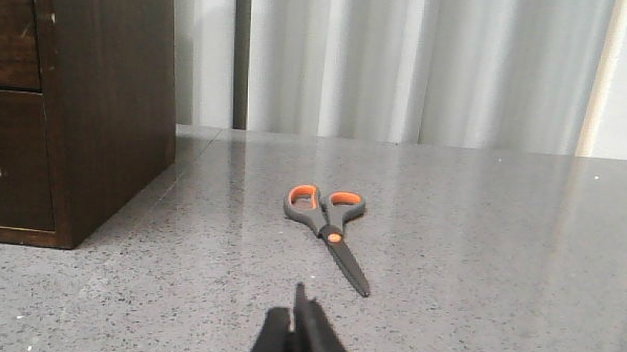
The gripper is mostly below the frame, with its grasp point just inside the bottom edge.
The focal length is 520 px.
- How far sideways must you move the gripper to be aligned with the drawer at <2, 186>?
- 8.0 inches to the left
- What forward distance along the gripper's axis separates the fingertips from the drawer at <2, 186>?
- approx. 9.7 inches
- Is the scissors at <327, 214> on the gripper's right or left side?
- right
- if the hand moves 8.9 inches straight ahead, does it still fall short of the scissors at <327, 214>
(Y/N)
- Y
